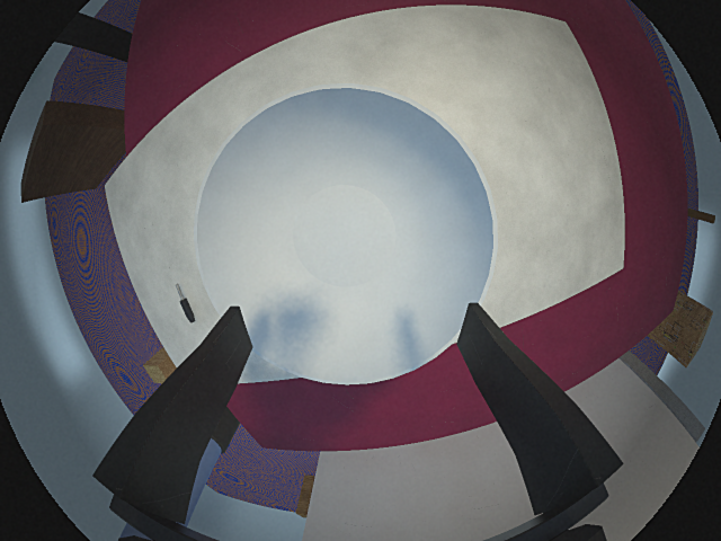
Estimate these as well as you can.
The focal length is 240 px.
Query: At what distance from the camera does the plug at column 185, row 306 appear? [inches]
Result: 7.8 inches, roughly.
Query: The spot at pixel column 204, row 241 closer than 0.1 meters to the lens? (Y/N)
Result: N
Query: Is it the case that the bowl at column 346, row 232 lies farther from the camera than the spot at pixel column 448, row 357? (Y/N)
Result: N
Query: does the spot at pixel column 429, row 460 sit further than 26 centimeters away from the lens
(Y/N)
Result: Y
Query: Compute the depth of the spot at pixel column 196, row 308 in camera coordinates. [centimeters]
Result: The depth is 20.6 centimeters.
